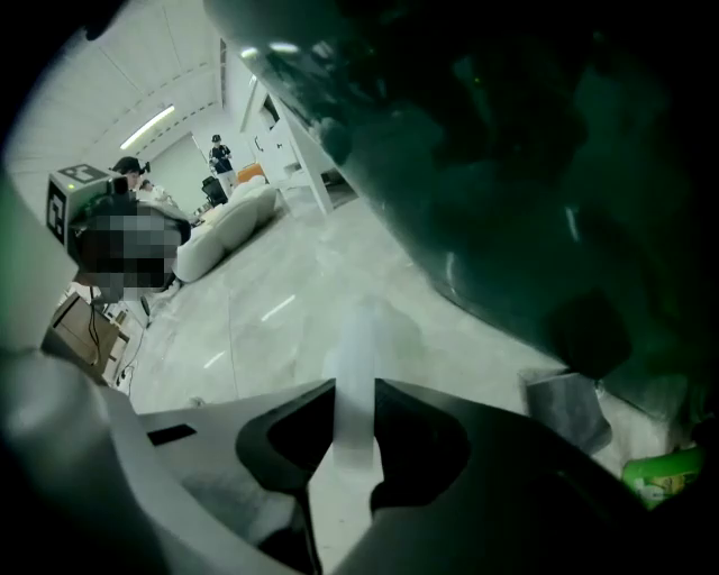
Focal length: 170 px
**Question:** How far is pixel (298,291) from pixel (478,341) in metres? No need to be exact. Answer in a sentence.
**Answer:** They're about 0.41 m apart.

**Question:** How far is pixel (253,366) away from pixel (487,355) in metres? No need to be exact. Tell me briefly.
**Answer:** Close to 0.42 m.

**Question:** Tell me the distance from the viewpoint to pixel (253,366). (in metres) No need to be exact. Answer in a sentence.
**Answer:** The depth is 0.30 m.

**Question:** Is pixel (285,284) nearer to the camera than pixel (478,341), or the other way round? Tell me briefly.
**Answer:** Pixel (478,341).

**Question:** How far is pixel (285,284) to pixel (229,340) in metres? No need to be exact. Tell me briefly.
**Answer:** Roughly 0.22 m.

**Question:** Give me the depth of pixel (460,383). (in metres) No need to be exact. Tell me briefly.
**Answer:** Maybe 0.20 m.

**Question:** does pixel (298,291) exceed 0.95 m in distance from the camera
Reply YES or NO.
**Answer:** NO

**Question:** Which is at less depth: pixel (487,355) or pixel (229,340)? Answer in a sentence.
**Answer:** It's pixel (487,355).

